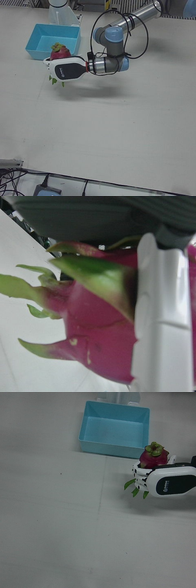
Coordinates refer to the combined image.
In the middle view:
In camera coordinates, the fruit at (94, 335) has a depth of 4.0 inches.
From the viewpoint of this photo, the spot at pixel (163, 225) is 2.8 inches away.
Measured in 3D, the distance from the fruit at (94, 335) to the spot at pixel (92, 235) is 2.1 inches.
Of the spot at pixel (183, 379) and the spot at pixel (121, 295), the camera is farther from the spot at pixel (121, 295).
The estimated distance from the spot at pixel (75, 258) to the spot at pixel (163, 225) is 1.7 inches.
